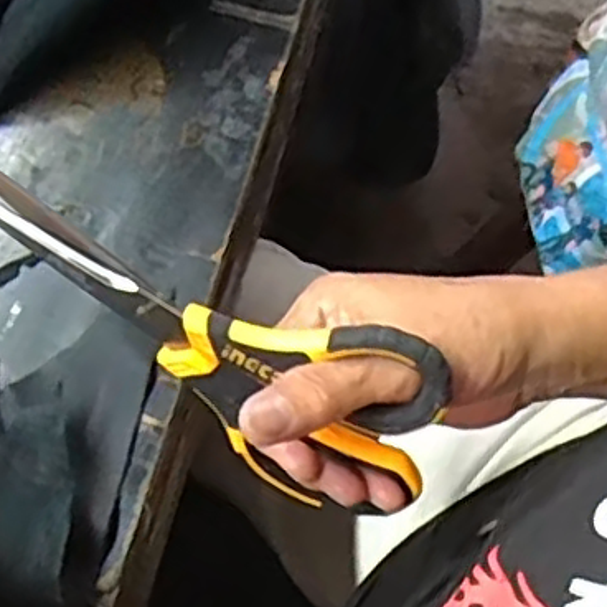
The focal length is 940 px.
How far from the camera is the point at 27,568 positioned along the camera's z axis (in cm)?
31.0

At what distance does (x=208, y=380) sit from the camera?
335 millimetres

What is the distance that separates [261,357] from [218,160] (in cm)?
12.6

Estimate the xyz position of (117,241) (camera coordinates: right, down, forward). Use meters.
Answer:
(-0.079, -0.026, 0.397)

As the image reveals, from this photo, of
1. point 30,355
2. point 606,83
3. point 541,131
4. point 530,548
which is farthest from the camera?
point 541,131

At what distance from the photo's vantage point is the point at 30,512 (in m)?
0.322

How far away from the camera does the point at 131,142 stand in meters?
0.417

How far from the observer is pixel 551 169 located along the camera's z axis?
63.5cm

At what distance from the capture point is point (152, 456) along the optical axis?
357 millimetres

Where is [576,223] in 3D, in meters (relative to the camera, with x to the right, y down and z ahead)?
(0.175, -0.051, 0.620)

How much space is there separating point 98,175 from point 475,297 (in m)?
0.177

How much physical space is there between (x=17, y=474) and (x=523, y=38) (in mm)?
1190

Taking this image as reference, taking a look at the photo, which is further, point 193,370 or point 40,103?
point 40,103

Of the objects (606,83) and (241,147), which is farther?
(606,83)

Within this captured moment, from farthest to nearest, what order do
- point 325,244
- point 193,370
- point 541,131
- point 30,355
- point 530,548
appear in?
point 325,244
point 541,131
point 30,355
point 193,370
point 530,548

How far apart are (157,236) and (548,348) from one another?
0.167 meters

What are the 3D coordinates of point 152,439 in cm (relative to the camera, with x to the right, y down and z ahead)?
(-5.8, 5.3, 35.9)

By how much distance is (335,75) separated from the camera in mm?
1002

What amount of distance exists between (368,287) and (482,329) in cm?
4.3

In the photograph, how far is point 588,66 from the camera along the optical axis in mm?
617

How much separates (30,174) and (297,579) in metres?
0.278

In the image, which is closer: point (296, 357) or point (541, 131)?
point (296, 357)

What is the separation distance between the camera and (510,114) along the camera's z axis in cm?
131.8
